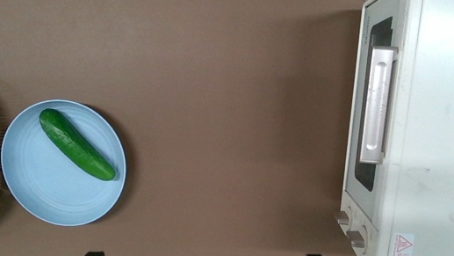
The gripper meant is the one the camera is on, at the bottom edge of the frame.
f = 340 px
Question: Where does the handle sit laterally compared with the fingertips? Answer in centimeters. Return JSON. Use signs: + is right.
Answer: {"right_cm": 17.2}

Question: Does the oven lie on the left-hand or right-hand side of the gripper? Return JSON.
Answer: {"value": "right"}

Question: Vertical offset of the handle w.r.t. gripper axis, tool frame. Answer in centimeters. Return JSON. Use signs: + is up.
Answer: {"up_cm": 5.9}

Question: depth of the oven
Answer in centimeters. Return JSON.
Answer: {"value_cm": 36.6}

Question: wrist view, how much up or down to line the jaws with the oven? Answer in centimeters. Return JSON. Use signs: + is up.
Answer: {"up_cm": 3.6}

